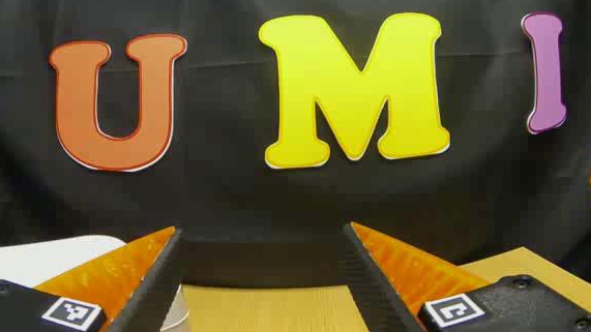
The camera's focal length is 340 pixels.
Say the depth of pixel (271, 318). Answer: 60.2 cm
Estimate, in the real 3D scene, the distance from pixel (271, 318) to pixel (148, 115). Answer: 50.8 cm
distance from pixel (24, 148) to pixel (93, 108)? Answer: 21.8 cm
